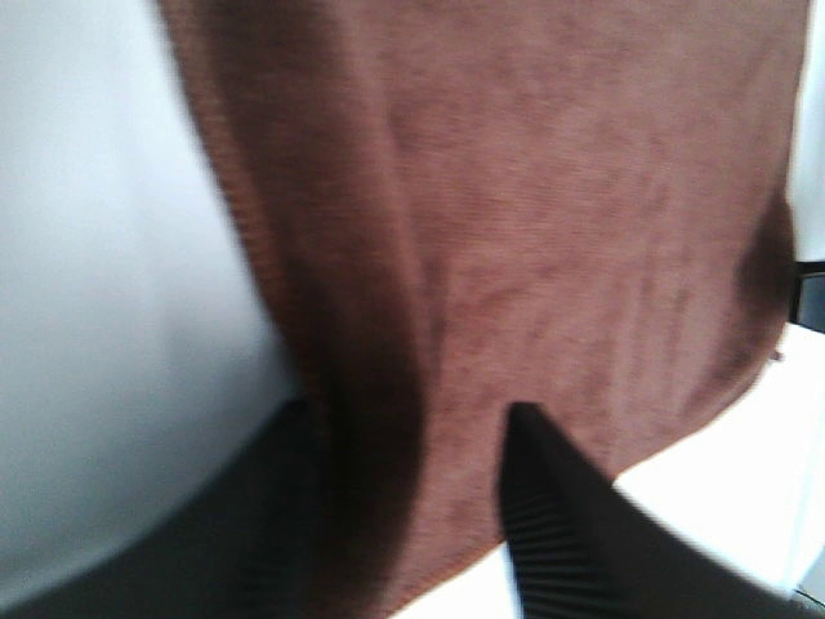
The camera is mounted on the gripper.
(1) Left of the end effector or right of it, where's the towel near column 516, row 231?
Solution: right
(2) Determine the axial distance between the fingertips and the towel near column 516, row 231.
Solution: 5.9 cm
